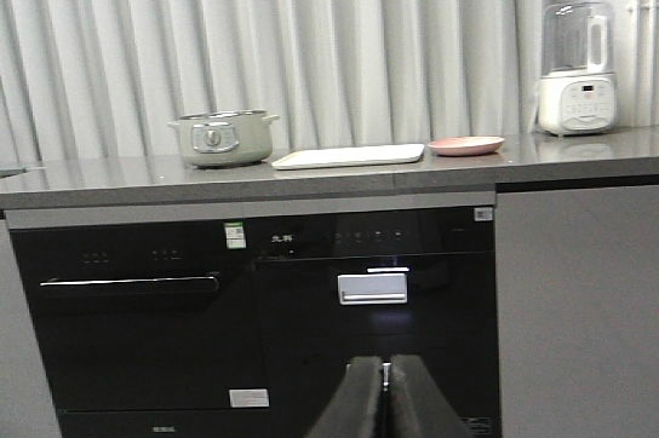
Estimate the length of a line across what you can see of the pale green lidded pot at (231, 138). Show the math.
True size: about 25.1 cm
Opposite edges: (179, 141), (271, 136)
Size in the image = sqrt((271 - 179)^2 + (141 - 136)^2) = 92 px
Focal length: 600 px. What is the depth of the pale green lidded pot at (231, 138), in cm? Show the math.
Distance = focal length * true size / size in the image = 600 * 25.1 / 92 = 163.7 cm
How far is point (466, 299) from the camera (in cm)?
140.0
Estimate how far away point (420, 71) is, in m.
1.89
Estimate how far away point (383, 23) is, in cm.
187.3
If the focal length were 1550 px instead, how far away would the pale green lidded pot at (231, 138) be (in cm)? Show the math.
Distance = focal length * true size / size in the image = 1550 * 25.1 / 92 = 422.9 cm
